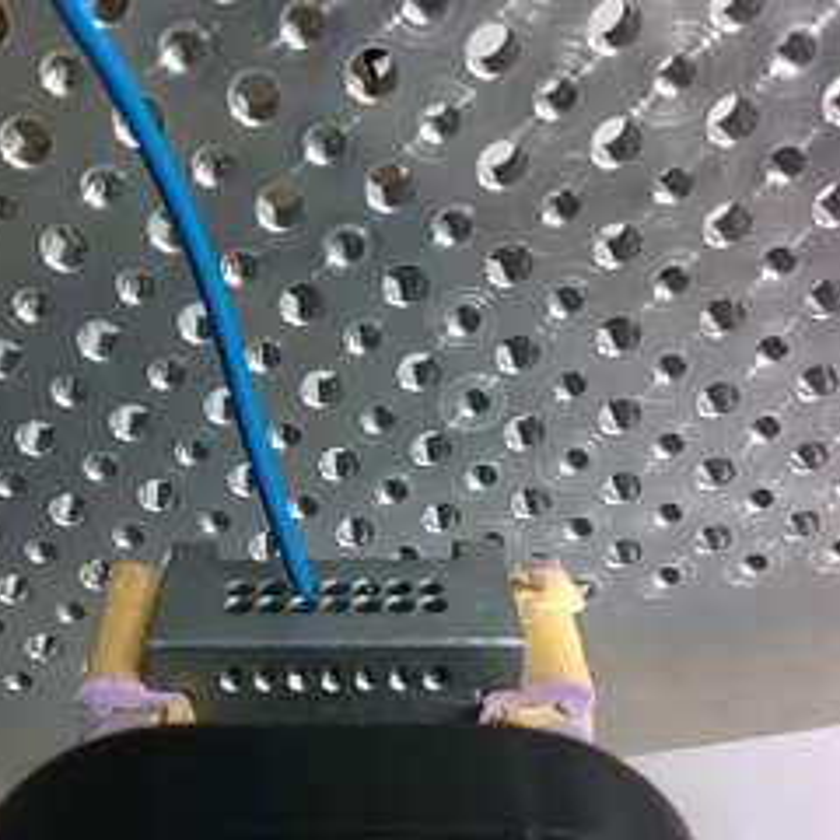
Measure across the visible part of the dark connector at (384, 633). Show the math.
Real size: about 3.9 cm
Opposite edges: (148, 633), (519, 633)
Apparent size = 519 - 148 = 371 px
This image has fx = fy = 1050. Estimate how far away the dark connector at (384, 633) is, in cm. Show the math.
Depth = focal length * real size / apparent size = 1050 * 3.9 / 371 = 11.0 cm
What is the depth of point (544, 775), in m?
0.083
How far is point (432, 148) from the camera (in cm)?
18.3
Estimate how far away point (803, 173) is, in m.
0.188
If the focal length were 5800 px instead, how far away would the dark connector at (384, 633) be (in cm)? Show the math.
Depth = focal length * real size / apparent size = 5800 * 3.9 / 371 = 61.0 cm
